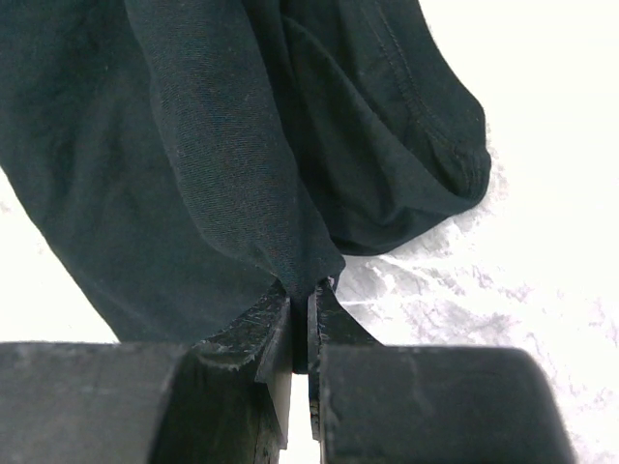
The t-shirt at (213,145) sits 13.1 centimetres from the camera.
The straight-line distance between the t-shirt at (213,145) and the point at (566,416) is 23.9 centimetres.
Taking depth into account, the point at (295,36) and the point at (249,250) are 10.9 centimetres apart.
